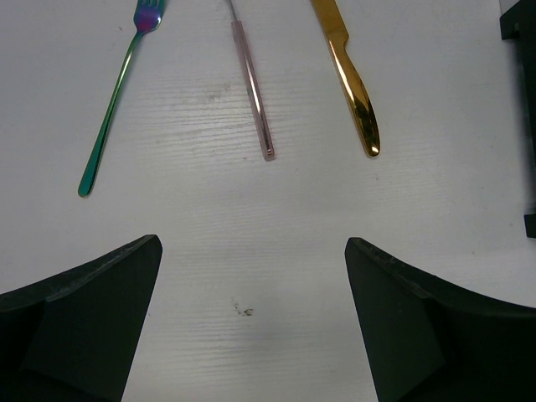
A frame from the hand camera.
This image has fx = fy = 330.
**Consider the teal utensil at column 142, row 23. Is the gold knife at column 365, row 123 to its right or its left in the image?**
right

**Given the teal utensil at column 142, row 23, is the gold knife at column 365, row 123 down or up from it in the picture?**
down

